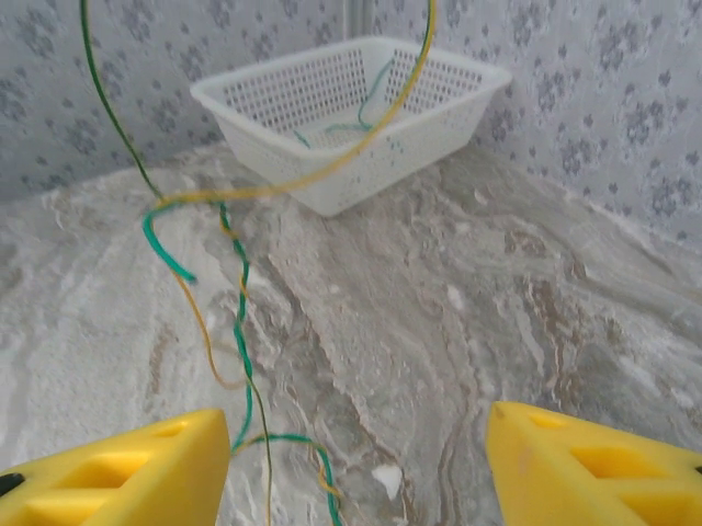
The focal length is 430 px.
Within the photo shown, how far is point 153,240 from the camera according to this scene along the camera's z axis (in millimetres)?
459

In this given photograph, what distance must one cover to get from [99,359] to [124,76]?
0.42m

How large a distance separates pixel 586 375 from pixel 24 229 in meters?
0.59

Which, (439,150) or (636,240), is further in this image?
(439,150)

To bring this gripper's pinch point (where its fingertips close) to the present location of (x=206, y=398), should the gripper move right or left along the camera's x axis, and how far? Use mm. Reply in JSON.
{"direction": "left", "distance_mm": 111}

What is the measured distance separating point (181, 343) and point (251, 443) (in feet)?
0.37

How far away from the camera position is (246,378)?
33.5 centimetres

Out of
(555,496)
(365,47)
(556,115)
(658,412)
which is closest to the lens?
(555,496)

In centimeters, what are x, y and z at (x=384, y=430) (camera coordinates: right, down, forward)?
(2.3, 11.9, 30.4)

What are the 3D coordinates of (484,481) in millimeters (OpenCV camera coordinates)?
(86, 142, 277)

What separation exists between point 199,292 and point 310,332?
120 millimetres

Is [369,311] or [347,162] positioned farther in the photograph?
[347,162]

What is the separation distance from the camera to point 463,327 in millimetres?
374

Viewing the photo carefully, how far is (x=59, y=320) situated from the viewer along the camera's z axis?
14.89 inches

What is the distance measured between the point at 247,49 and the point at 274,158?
0.31 m

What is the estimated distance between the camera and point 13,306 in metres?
0.39

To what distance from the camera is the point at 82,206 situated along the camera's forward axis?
512mm

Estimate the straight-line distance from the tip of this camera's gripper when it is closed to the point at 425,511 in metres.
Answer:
0.21

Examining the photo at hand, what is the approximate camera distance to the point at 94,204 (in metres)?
0.51

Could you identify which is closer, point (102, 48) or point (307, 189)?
point (307, 189)

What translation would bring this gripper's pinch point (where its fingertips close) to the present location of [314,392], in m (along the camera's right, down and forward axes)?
(-0.030, 0.063, 0.232)

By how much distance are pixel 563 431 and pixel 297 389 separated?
0.27 metres

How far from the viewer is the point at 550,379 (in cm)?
33.4

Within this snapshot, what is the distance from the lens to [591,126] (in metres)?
0.51

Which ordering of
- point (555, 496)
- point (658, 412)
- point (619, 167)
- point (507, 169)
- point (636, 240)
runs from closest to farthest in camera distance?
point (555, 496) < point (658, 412) < point (636, 240) < point (619, 167) < point (507, 169)

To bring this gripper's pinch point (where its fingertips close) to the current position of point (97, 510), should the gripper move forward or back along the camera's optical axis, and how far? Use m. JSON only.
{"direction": "back", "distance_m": 0.036}

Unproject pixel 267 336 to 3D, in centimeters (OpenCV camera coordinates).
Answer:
(-7.3, 6.3, 36.6)
